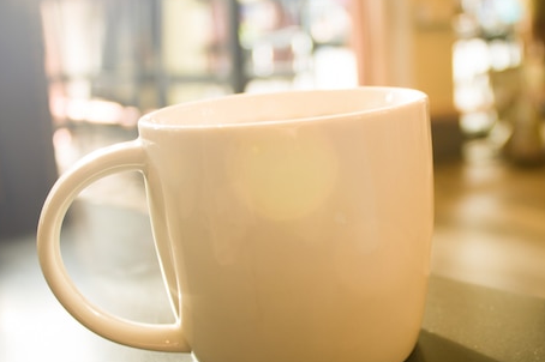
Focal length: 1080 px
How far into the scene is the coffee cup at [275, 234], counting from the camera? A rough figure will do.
Around 31 centimeters.

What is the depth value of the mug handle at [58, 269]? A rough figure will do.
Around 33 centimeters.

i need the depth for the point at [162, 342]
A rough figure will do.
Around 34 centimeters.

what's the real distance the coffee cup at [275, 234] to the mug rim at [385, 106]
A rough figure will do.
Around 8 centimeters.

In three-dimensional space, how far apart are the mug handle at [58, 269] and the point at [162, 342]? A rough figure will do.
Around 4 centimeters.

